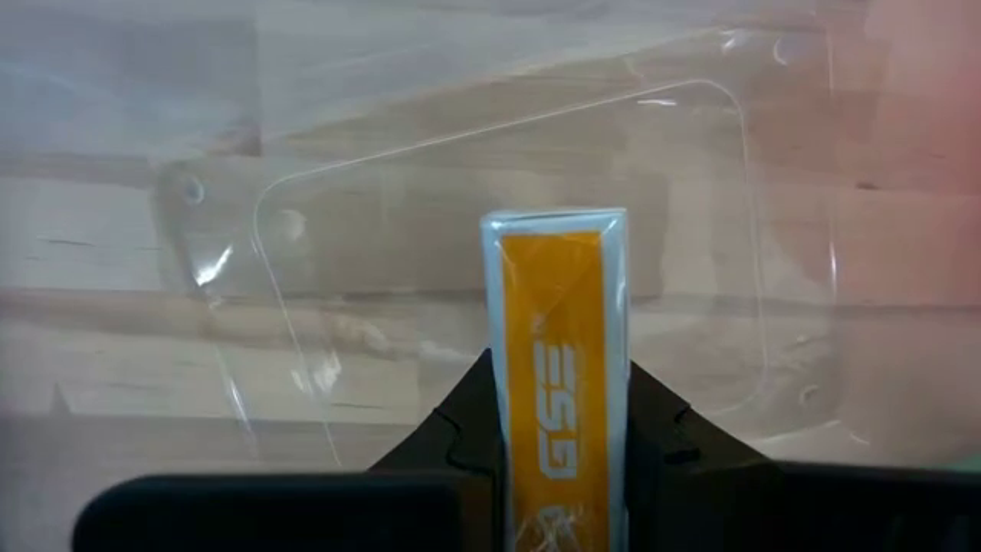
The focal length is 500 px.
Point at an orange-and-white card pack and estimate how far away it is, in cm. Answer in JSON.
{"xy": [554, 252], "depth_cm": 6.6}
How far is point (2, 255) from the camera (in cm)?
15.4
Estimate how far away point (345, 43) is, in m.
0.14
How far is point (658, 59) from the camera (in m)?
0.14
